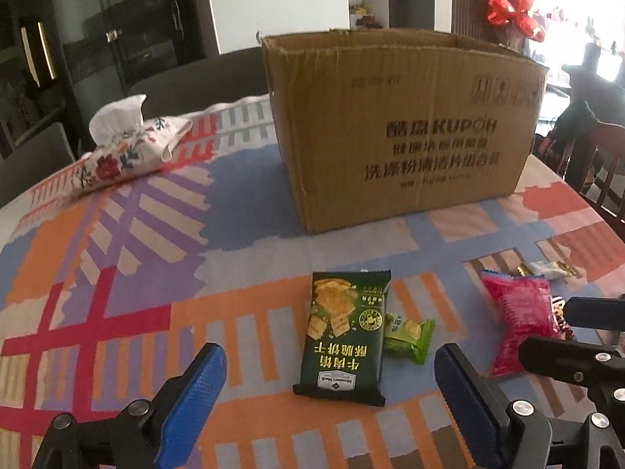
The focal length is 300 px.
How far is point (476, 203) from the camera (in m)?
0.276
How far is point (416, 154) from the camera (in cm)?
21.6
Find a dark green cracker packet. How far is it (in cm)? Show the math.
Position in the image: (343, 347)
Edges: (306, 335), (383, 338)
Apparent size = sqrt((383 - 306)^2 + (338 - 335)^2) = 77 px
Actual size: about 4.5 cm
Depth = focal length * actual size / apparent size = 300 * 4.5 / 77 = 17.5 cm
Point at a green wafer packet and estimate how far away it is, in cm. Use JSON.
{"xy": [408, 338], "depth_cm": 17.5}
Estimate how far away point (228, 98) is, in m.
0.582
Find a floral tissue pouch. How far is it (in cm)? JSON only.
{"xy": [133, 154], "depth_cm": 33.9}
